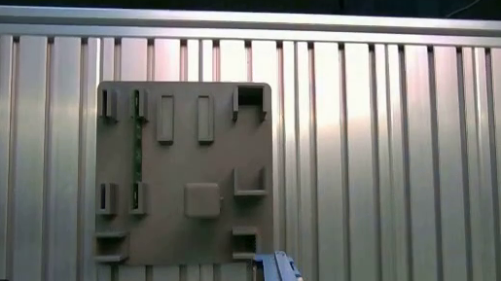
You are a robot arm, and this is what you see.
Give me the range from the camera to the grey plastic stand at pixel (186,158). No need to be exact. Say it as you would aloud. eighteen inches
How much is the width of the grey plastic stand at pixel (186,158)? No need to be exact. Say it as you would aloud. eight inches
